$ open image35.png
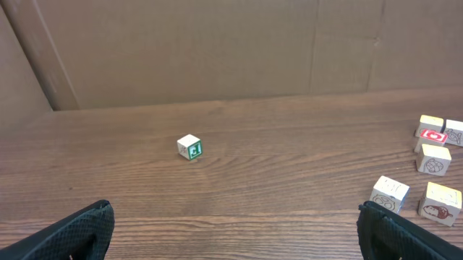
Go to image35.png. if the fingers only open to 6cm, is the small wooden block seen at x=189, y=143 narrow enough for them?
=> Yes
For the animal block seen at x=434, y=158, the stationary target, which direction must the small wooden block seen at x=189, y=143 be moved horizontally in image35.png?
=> right
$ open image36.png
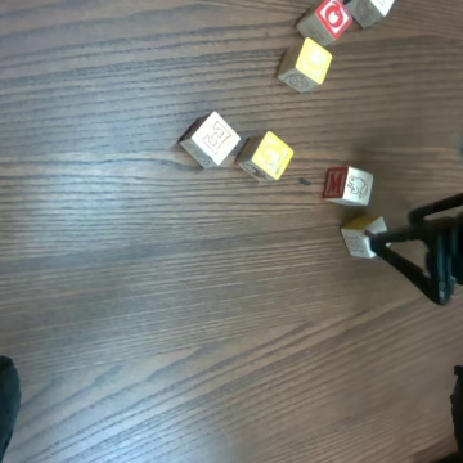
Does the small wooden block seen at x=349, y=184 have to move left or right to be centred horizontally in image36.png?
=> left
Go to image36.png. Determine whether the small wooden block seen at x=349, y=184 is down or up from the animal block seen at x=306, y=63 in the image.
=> down
